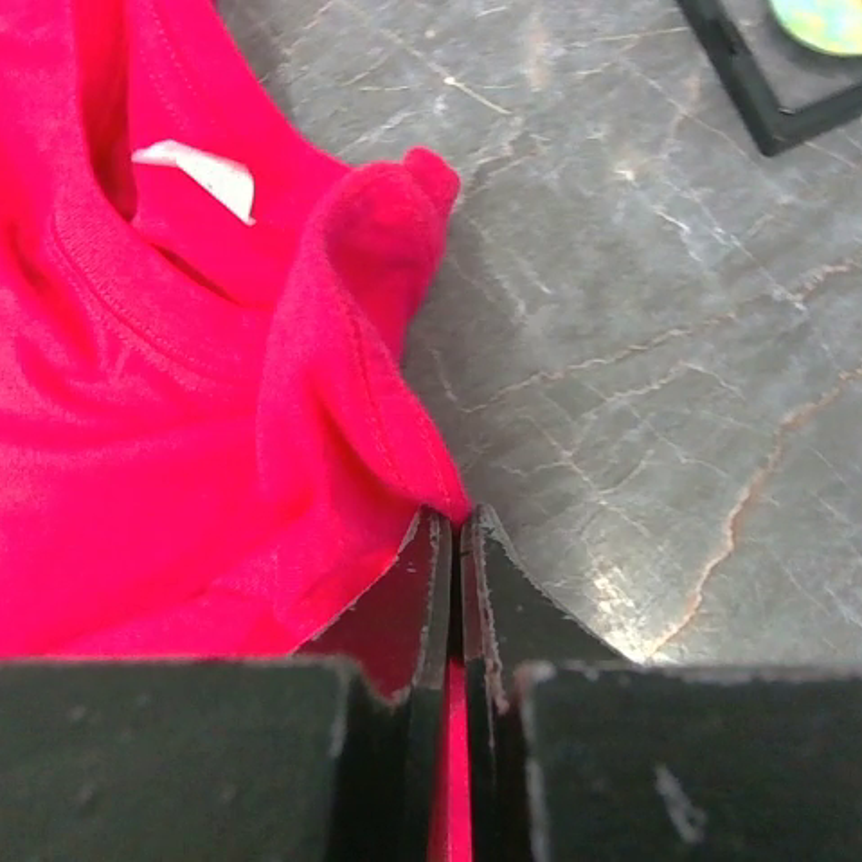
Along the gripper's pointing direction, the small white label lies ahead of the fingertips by 109 mm.
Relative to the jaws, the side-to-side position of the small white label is 66 mm to the left.
